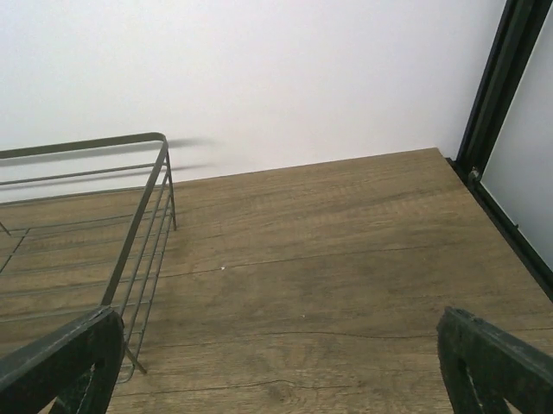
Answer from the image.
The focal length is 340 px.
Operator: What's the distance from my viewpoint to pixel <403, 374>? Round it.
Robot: about 11 in
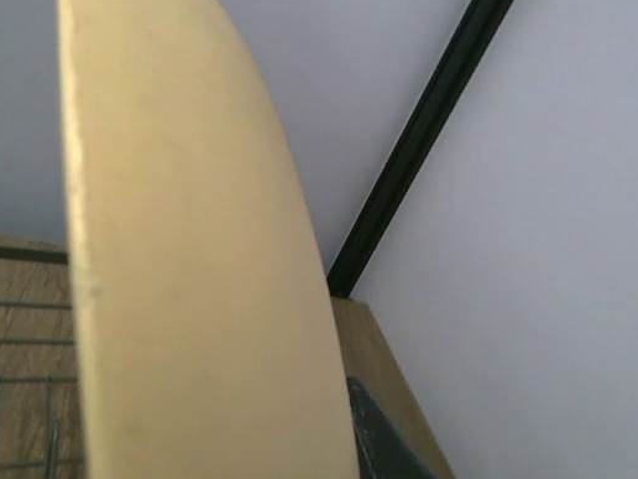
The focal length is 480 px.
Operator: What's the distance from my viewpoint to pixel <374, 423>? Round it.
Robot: about 3 in
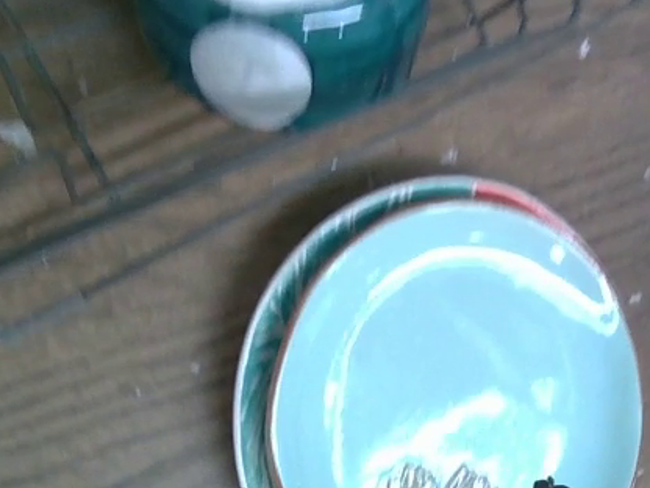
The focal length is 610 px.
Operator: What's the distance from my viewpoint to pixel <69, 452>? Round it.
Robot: about 10 in
